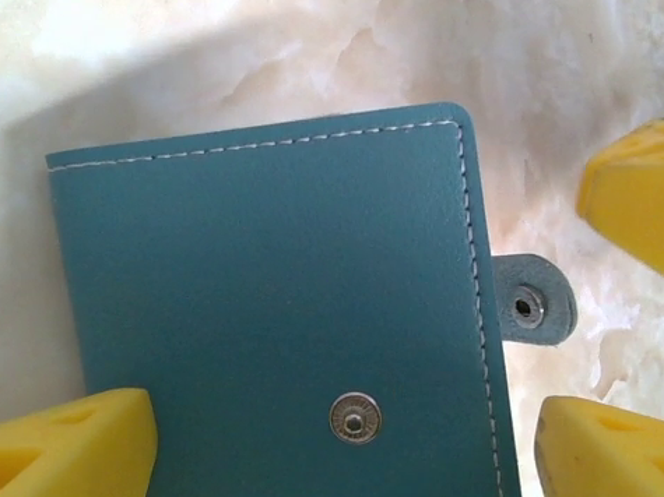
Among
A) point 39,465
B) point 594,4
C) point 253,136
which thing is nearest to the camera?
point 39,465

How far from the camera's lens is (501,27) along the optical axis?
0.204 meters

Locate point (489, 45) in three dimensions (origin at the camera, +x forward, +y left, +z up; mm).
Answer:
(199, -59, 75)

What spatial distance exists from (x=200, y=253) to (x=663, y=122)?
122 mm

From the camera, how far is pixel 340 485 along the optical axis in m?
0.095

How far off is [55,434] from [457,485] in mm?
63

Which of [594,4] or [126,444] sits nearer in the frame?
[126,444]

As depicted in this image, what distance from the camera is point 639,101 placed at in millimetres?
287

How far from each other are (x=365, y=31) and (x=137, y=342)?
0.360 ft

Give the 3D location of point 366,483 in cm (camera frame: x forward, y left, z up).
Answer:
(9.5, -0.6, -4.0)

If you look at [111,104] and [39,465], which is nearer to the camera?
[39,465]

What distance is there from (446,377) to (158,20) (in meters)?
0.095

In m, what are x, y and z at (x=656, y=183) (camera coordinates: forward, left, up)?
(0.113, -0.068, 0.014)

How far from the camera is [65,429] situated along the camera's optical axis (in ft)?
0.254

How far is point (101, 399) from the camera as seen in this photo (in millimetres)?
87

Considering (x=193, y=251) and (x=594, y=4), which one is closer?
(x=193, y=251)

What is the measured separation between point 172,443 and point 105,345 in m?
0.021

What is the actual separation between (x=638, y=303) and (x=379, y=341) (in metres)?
0.231

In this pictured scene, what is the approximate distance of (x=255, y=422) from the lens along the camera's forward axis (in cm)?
9.5

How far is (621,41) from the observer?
0.276 m

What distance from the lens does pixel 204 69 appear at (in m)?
0.124

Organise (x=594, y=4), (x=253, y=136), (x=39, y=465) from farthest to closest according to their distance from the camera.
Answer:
1. (x=594, y=4)
2. (x=253, y=136)
3. (x=39, y=465)

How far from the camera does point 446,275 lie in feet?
0.298
